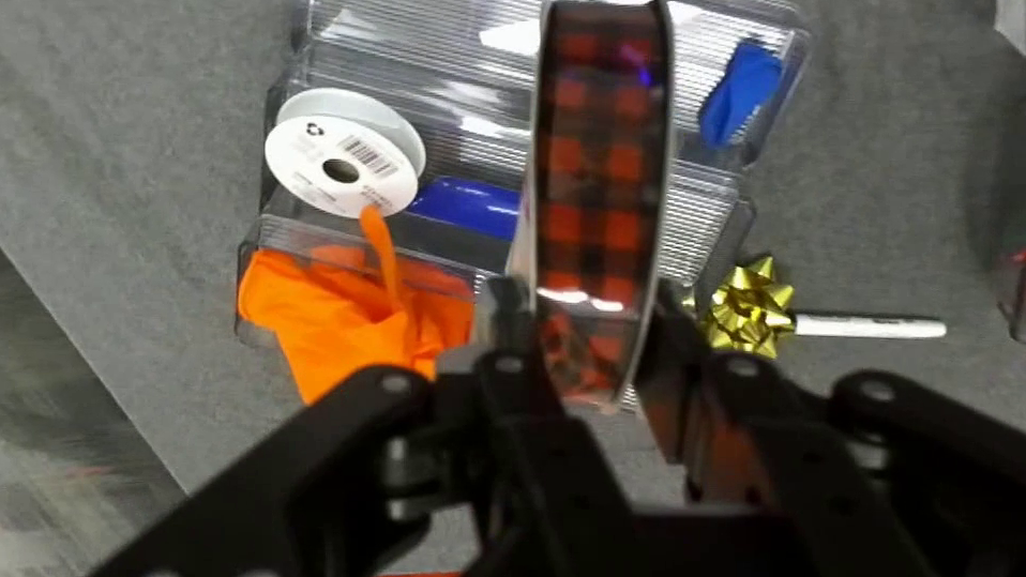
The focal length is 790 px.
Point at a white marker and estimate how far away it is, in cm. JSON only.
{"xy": [821, 325], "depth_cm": 49.2}
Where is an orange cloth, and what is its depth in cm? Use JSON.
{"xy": [350, 320], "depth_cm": 38.0}
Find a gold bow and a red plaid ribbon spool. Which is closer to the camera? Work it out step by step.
Gold bow: pixel (745, 322), depth: about 47.5 cm
Red plaid ribbon spool: pixel (602, 117), depth: about 14.8 cm
Comparison: 14.8 < 47.5
Closer to the camera: red plaid ribbon spool
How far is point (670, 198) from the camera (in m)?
0.441
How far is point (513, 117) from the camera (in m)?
0.443
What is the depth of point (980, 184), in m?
0.429
